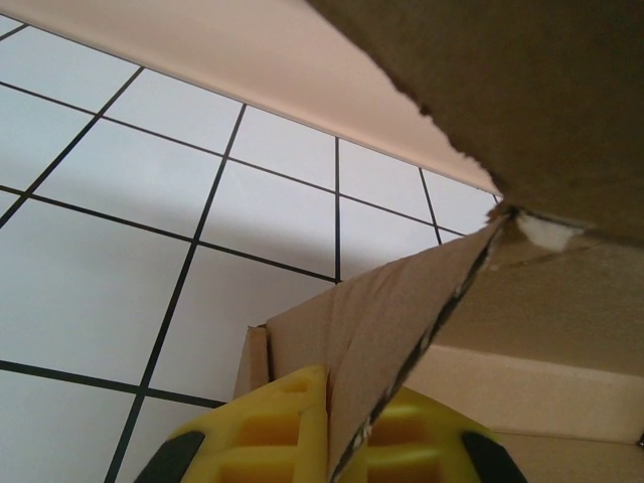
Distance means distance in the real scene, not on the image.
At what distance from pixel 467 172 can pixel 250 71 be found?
0.906 ft

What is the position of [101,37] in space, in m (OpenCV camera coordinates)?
(-0.216, -0.203, 0.388)

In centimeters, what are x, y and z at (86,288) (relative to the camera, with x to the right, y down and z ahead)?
(-12.3, 2.3, 20.8)

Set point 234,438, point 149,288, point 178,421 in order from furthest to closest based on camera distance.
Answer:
point 149,288 → point 178,421 → point 234,438

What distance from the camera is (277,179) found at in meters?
0.333

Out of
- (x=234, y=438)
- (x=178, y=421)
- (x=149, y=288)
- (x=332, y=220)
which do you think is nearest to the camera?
(x=234, y=438)

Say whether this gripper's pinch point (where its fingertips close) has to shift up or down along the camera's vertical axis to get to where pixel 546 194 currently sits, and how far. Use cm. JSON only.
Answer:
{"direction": "up", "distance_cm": 4.0}

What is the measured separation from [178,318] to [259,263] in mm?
67

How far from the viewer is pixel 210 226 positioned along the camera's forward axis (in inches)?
10.64

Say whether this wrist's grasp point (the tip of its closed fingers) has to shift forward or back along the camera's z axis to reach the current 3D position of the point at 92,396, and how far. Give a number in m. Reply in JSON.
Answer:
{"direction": "forward", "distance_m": 0.082}

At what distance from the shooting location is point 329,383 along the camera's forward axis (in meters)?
0.081

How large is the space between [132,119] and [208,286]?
0.170 meters

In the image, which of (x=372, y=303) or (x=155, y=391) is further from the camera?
(x=155, y=391)

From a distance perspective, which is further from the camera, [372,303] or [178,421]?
[178,421]

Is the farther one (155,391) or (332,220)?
(332,220)

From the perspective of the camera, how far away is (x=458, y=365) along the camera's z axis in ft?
0.634

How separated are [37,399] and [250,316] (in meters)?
0.106

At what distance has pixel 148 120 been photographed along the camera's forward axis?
0.323 meters

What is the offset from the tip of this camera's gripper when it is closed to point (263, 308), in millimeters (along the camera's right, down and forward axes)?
(-36, 5, 148)

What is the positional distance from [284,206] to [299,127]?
5.05 inches

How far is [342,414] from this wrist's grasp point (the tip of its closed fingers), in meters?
0.026

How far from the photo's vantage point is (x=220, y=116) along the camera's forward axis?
36.7 centimetres

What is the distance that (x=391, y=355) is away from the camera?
0.063m

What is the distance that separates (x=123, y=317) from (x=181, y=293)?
3.3 cm

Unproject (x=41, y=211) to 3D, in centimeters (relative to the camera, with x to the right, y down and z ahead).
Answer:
(-16.2, -1.9, 23.0)

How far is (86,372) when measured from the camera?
0.595 ft

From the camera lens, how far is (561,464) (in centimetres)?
22.8
